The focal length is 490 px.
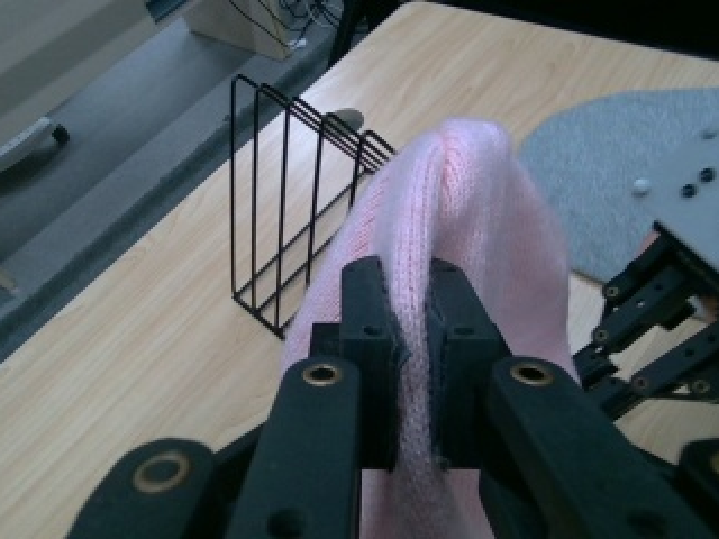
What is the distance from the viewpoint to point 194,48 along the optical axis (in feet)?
6.190

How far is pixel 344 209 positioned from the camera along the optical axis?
0.482 meters

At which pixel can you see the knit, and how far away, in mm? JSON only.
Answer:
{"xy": [457, 192], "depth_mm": 113}

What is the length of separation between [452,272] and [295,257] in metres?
0.367

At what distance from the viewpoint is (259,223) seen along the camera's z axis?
49.7 centimetres

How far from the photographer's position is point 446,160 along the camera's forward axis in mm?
117

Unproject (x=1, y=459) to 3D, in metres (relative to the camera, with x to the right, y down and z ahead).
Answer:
(-0.303, 0.160, 0.401)

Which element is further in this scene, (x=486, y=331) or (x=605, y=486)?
(x=486, y=331)

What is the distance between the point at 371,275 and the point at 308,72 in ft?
5.586

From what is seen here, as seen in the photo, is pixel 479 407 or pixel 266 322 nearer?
pixel 479 407

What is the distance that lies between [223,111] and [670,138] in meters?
1.445

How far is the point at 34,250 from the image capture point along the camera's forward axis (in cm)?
141.6

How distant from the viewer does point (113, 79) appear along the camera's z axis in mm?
1859

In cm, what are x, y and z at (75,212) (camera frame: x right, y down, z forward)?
(-87.5, -17.7, 147.3)

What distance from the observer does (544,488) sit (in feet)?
0.182

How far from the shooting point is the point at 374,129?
21.38 inches

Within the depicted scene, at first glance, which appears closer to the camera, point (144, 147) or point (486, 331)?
point (486, 331)

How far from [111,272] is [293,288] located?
0.677 feet
